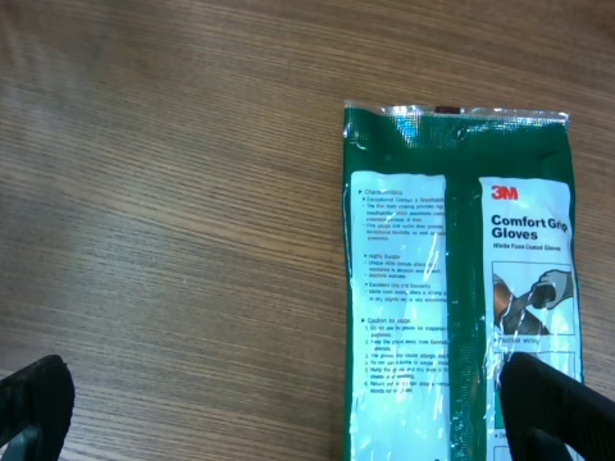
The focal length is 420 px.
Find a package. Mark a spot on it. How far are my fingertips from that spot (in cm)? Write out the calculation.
Where the fingertips would meet: at (285, 378), depth ≈ 9.5 cm
Package: at (460, 197), depth ≈ 23.0 cm
Ahead = object depth − fingertip depth = 23.0 − 9.5 = 13.5 cm
Right of the fingertips ≈ 9.5 cm
Down from the fingertips ≈ -5.3 cm
Distance = √(ahead² + right² + down²) = √(13.5² + 9.5² + (-5.3)²) = 17.3 cm
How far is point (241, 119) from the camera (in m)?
0.24
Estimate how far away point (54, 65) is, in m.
0.24
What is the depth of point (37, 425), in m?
0.07
